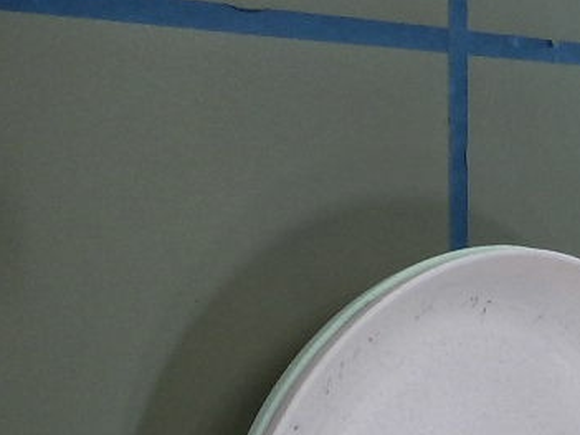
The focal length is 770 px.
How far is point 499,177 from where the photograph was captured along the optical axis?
32.3 centimetres

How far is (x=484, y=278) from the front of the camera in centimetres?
28.4

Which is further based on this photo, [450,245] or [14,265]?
[450,245]

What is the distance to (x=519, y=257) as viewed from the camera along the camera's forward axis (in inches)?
11.12

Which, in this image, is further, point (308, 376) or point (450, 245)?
point (450, 245)

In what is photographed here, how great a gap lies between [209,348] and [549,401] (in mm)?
145

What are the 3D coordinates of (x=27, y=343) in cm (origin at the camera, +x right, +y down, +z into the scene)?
(-8.2, 3.9, 23.6)

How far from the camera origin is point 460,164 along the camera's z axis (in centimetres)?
31.3

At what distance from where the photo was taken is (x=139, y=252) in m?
0.25

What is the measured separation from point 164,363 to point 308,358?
0.05 metres

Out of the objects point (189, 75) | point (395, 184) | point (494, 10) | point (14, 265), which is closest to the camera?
point (14, 265)

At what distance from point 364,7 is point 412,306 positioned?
0.370ft

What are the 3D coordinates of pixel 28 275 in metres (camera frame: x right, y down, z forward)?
(-0.081, 0.018, 0.236)

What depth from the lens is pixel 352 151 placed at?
0.29m

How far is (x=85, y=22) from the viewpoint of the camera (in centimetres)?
24.1

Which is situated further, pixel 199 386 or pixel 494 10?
pixel 494 10

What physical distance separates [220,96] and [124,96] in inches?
1.33

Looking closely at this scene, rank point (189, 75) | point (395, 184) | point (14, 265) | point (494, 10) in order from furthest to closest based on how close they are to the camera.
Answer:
point (494, 10) > point (395, 184) > point (189, 75) > point (14, 265)

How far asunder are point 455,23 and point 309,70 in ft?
0.23

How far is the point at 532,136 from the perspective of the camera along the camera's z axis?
1.084 ft

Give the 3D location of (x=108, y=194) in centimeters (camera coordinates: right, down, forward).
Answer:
(-5.9, -0.7, 24.6)

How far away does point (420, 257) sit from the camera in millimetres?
305
